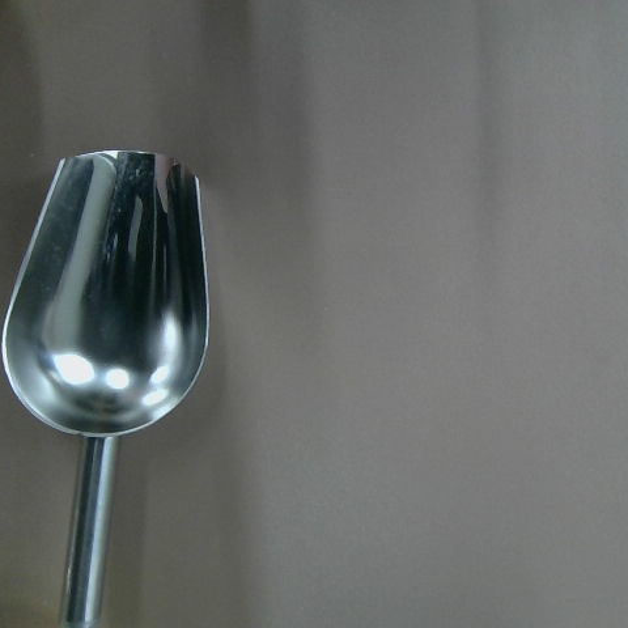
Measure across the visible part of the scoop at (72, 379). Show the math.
Actual size ≈ 8.3 cm
Opposite edges: (3, 359), (172, 409)
Size in the image = sqrt((172 - 3)^2 + (409 - 359)^2) = 176 px
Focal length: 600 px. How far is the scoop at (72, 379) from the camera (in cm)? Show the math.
Depth = focal length * actual size / size in the image = 600 * 8.3 / 176 = 28.3 cm
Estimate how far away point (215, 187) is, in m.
0.33
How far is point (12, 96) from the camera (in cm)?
31.5
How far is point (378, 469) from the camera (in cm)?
34.7
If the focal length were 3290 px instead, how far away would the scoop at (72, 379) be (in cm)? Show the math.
Depth = focal length * actual size / size in the image = 3290 * 8.3 / 176 = 155.2 cm
